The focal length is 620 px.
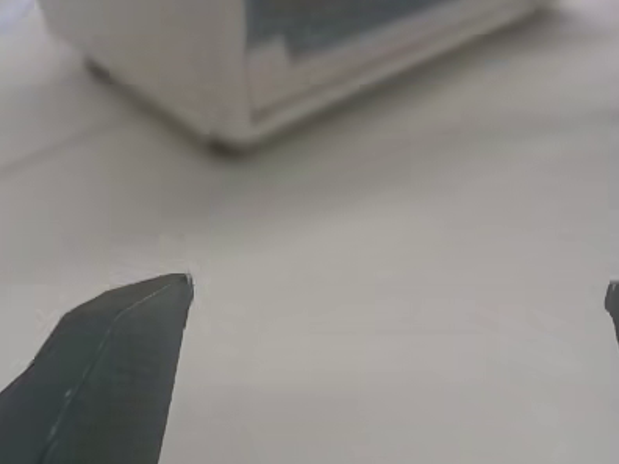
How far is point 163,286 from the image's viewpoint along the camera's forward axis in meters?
0.093

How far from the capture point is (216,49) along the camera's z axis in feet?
0.894

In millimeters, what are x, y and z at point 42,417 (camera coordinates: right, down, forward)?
(-26, 19, 62)

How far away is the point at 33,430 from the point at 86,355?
1.0cm

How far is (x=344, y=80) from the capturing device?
32.3 cm

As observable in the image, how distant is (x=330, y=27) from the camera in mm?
300

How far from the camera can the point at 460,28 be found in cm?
36.7

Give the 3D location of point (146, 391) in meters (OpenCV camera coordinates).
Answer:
(-0.021, 0.021, 0.081)

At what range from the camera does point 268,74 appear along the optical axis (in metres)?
0.289

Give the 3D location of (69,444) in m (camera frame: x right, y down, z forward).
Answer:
(-0.024, 0.021, 0.063)

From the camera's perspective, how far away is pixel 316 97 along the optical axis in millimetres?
317

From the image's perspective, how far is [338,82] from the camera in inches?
12.65

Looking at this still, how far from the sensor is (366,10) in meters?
0.310
